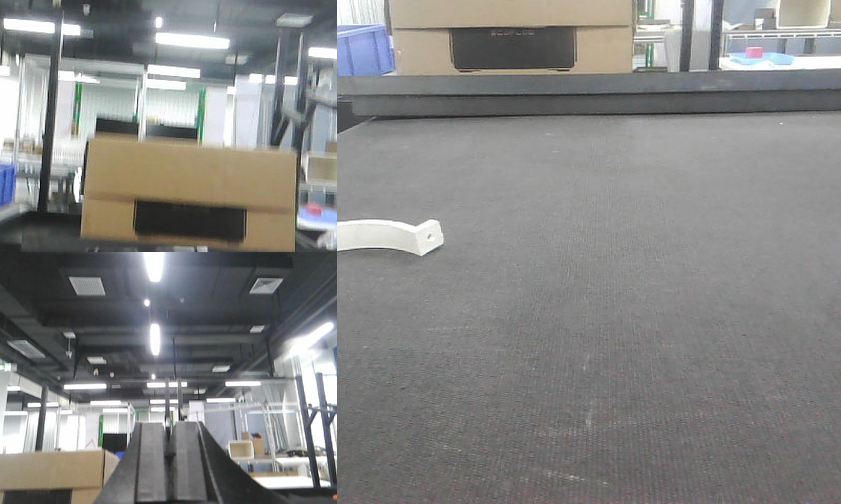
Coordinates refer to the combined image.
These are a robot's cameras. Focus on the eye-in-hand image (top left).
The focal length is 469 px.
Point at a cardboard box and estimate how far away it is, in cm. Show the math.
Location: (186, 197)
Endpoints: (84, 185), (296, 202)
Apparent span = √((296 - 84)² + (202 - 185)²) = 213 px
Actual span ≈ 45.1 cm
Distance = focal length × actual span / apparent span = 469 × 45.1 / 213 = 99.3 cm
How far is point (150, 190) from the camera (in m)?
0.998
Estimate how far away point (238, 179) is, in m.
1.004
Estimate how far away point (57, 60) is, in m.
1.909
